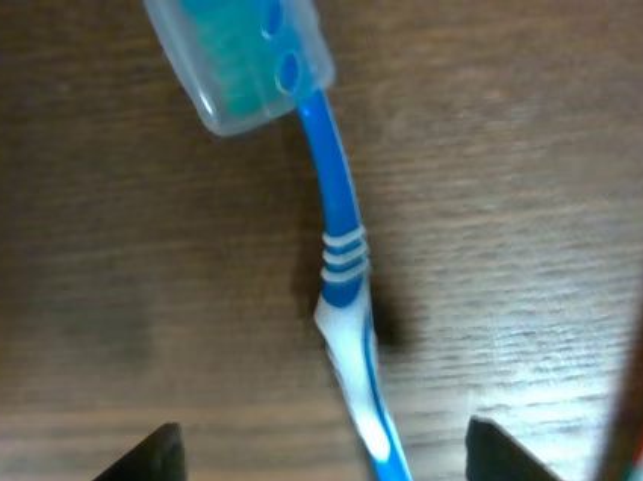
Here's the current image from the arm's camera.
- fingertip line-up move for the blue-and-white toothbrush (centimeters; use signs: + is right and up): -1, +7
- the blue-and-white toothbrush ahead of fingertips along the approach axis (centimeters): 3
